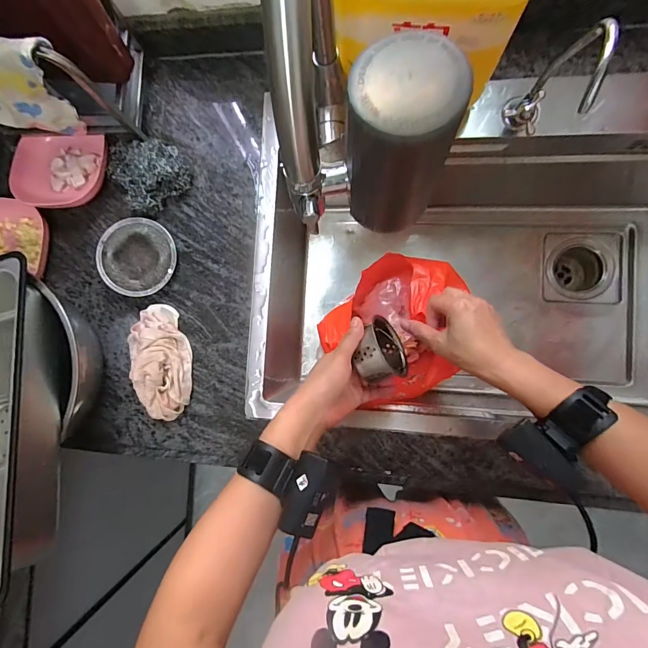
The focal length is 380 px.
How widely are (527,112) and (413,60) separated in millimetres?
346

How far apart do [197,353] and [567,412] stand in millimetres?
429

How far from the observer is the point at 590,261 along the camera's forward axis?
71.9cm

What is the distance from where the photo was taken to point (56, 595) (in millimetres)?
728

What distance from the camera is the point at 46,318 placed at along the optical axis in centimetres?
43.0

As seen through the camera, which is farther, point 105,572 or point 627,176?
point 105,572

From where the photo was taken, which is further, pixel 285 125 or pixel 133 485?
pixel 133 485

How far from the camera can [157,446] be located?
51.7cm

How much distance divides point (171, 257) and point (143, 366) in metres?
0.15

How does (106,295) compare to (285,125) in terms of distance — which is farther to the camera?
(106,295)

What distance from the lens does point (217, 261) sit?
0.53 meters

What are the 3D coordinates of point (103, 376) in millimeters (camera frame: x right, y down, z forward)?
(-317, 75, 523)

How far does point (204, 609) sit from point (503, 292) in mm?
653

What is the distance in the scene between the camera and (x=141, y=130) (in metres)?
0.55

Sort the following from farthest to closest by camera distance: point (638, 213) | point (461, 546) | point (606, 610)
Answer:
point (638, 213), point (461, 546), point (606, 610)

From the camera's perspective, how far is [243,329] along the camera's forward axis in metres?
0.52

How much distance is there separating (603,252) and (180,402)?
732 millimetres

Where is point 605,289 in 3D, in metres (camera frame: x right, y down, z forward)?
(0.477, -0.059, 0.689)

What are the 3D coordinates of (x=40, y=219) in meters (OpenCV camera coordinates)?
(-0.425, -0.155, 0.543)

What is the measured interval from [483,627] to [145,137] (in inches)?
25.27

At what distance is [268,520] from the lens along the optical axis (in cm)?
34.5

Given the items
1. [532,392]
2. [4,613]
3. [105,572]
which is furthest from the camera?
[105,572]

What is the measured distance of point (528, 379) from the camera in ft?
1.23
